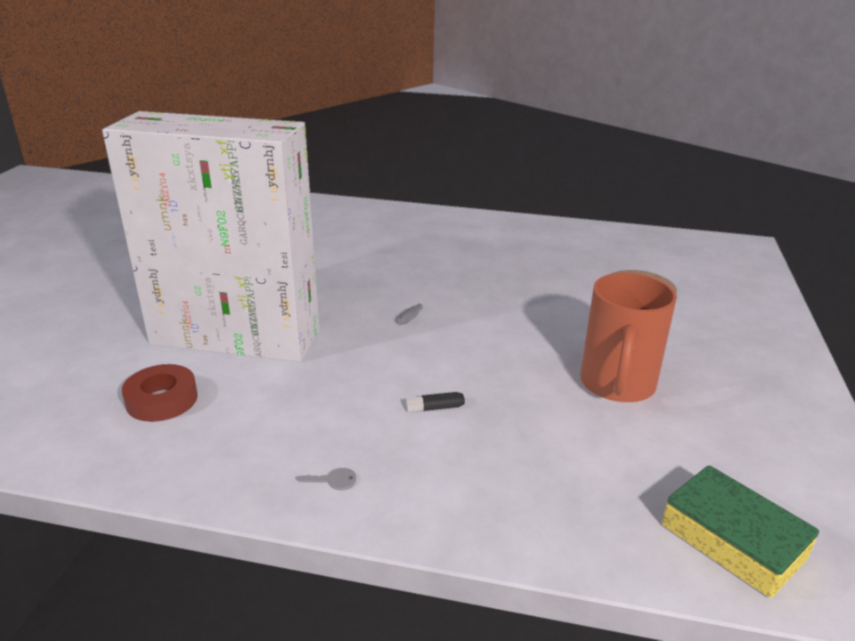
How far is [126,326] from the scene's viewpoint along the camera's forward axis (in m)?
0.782

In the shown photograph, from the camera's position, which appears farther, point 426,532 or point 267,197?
point 267,197

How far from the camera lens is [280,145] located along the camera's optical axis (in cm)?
61.3

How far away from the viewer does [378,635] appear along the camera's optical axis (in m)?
1.362

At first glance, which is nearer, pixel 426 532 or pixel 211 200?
pixel 426 532

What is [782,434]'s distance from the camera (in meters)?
0.643

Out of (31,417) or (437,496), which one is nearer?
(437,496)

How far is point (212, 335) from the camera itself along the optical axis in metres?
0.730

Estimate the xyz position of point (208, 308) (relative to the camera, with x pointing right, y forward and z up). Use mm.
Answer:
(-218, 713, 12)

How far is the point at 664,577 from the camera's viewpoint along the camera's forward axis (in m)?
0.506

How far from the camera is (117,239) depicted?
0.974m

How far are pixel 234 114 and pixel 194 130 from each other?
379.0cm

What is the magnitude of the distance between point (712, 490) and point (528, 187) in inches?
118.80

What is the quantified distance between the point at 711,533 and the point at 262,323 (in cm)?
44.3

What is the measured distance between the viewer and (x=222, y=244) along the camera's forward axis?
67.3cm

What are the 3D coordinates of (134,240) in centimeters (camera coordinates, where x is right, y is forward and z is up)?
(-28.2, 68.8, 7.7)

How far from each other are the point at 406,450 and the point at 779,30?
148.72 inches

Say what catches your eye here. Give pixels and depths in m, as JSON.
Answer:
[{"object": "mug", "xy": [628, 334], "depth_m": 0.621}]
